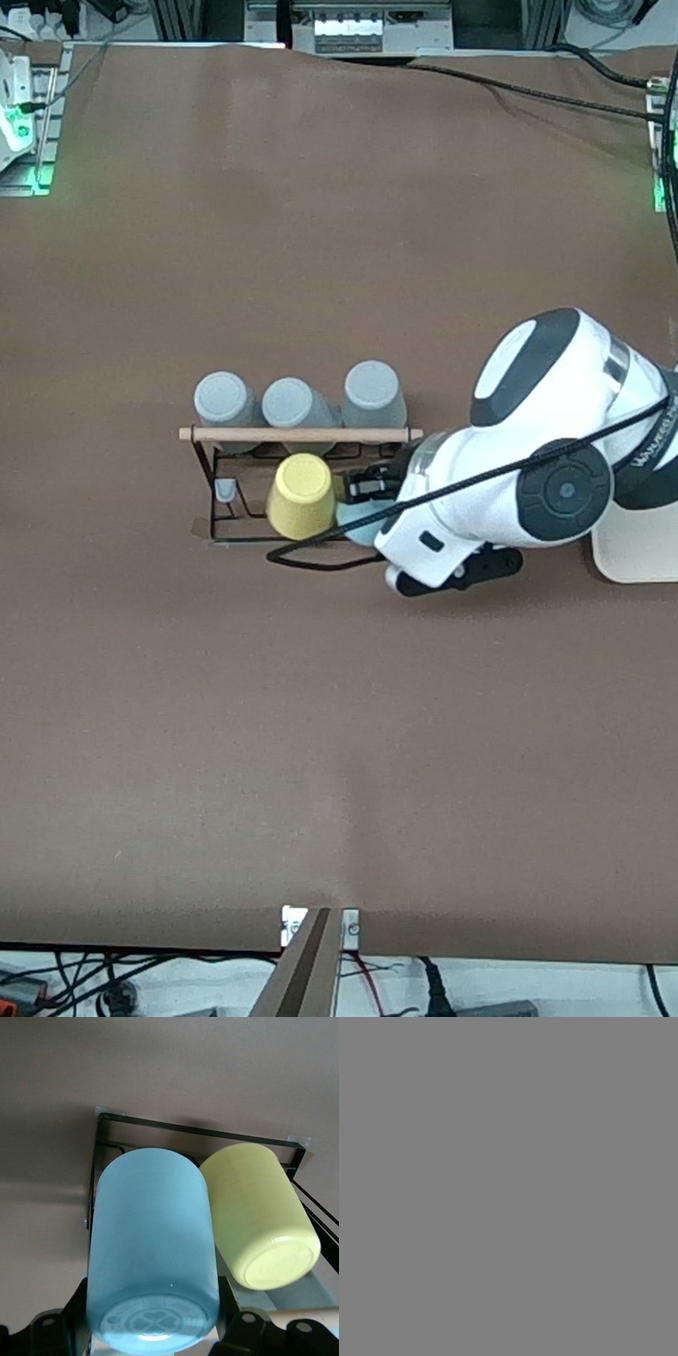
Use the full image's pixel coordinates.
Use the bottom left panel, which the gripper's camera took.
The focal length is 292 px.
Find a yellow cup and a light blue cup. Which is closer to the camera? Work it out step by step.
Yellow cup: pixel (259, 1218), depth ~ 17.0 cm
Light blue cup: pixel (154, 1244), depth ~ 12.4 cm
Comparison: 12.4 < 17.0
Closer to the camera: light blue cup
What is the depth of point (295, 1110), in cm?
31.4
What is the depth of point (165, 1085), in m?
0.268
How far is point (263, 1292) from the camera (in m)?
0.230
